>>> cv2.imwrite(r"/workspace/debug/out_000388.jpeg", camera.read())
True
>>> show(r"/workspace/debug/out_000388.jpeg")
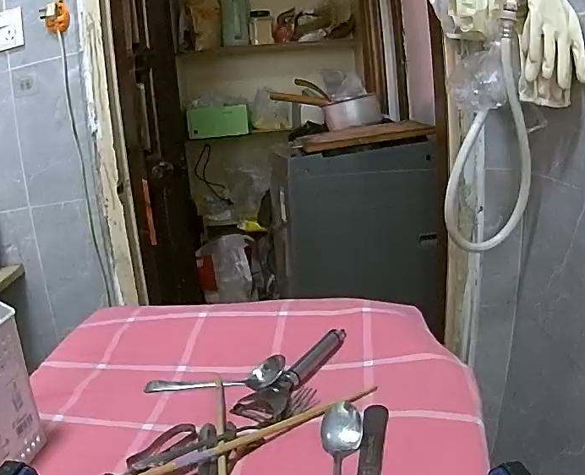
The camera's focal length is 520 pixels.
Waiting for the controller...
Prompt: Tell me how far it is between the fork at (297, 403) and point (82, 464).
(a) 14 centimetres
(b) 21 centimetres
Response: b

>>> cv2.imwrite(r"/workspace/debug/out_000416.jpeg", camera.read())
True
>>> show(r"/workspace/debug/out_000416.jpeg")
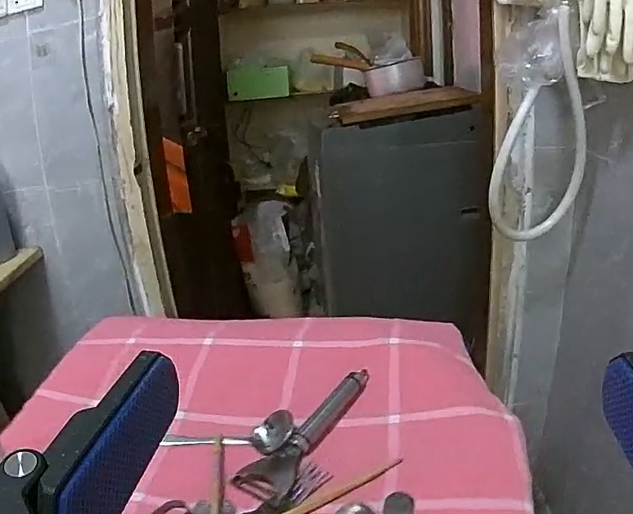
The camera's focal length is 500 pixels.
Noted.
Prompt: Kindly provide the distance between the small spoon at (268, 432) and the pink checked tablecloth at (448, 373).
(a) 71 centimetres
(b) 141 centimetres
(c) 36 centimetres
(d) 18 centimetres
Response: d

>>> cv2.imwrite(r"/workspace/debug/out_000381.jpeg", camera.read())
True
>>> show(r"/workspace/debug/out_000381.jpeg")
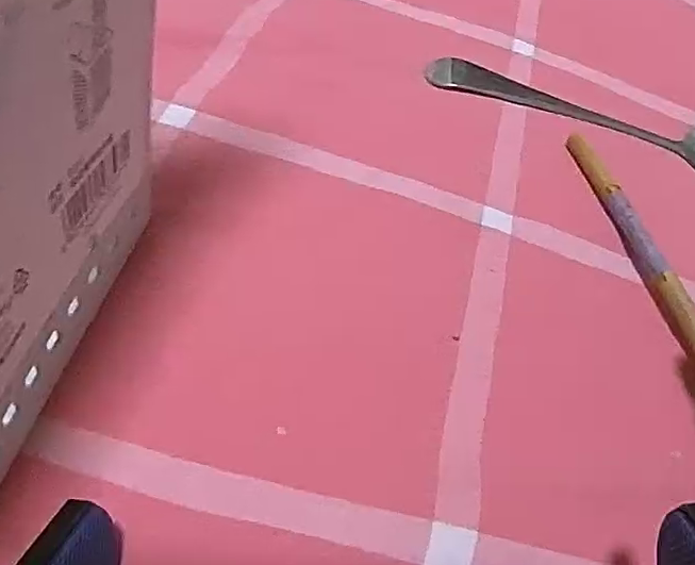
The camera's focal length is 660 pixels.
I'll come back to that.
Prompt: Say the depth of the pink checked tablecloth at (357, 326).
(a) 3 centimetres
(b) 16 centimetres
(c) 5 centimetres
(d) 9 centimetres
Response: b

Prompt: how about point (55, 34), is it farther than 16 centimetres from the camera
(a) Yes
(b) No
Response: b

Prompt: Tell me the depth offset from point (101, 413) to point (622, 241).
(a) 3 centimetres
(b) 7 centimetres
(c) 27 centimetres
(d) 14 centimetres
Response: b

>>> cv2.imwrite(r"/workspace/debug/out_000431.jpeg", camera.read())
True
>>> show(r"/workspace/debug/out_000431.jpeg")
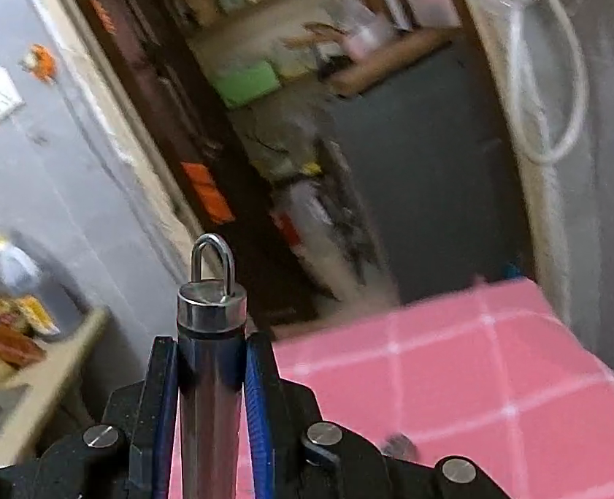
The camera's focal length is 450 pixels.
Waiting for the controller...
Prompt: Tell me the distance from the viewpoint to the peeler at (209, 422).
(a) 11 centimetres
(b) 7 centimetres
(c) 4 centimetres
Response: a

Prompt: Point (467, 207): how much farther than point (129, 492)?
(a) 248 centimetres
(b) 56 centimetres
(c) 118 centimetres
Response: c

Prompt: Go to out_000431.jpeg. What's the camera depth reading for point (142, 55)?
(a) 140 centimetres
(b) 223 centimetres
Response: a

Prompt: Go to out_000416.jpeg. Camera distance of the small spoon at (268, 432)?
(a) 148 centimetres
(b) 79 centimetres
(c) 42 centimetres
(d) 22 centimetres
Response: c

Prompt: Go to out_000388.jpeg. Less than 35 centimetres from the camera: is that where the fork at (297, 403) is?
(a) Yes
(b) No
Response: b

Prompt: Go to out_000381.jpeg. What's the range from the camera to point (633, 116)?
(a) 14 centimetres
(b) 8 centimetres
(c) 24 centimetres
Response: c

